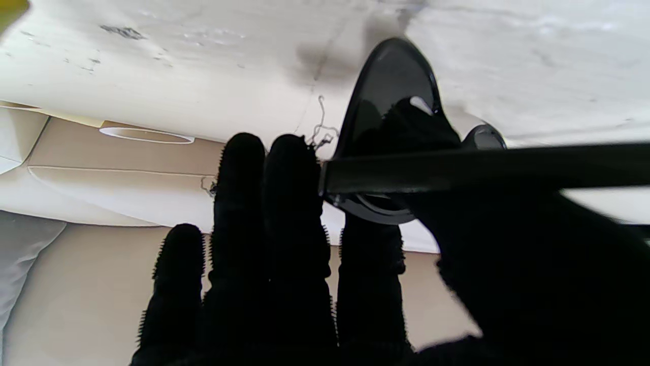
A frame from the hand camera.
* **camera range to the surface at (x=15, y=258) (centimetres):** 33.0
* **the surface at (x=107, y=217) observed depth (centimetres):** 32.8
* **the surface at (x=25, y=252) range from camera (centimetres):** 33.2
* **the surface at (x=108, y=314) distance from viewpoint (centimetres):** 31.1
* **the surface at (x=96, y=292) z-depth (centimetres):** 31.8
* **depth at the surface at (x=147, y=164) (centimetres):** 35.0
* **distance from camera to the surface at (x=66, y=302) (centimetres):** 31.7
